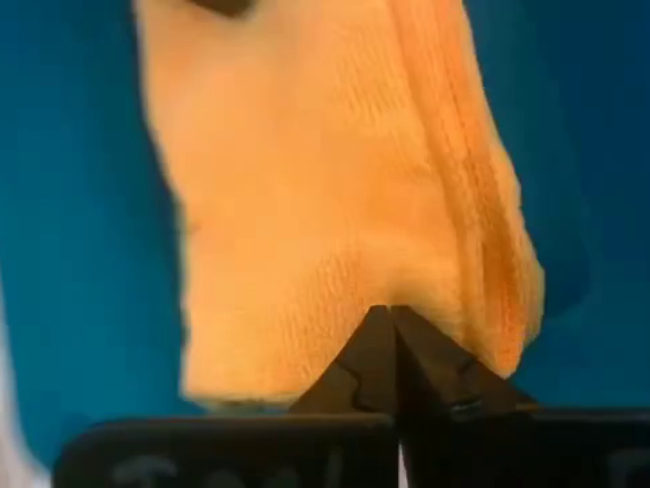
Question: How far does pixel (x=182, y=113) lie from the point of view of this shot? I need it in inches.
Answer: Roughly 6.0in.

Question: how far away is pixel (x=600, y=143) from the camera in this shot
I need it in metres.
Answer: Roughly 0.136m.

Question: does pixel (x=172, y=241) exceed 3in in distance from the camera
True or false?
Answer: True.

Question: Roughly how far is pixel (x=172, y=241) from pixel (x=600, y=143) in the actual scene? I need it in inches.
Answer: Roughly 6.5in.

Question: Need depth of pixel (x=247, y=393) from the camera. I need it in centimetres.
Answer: Roughly 12.6cm.

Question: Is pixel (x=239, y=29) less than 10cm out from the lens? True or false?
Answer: False.

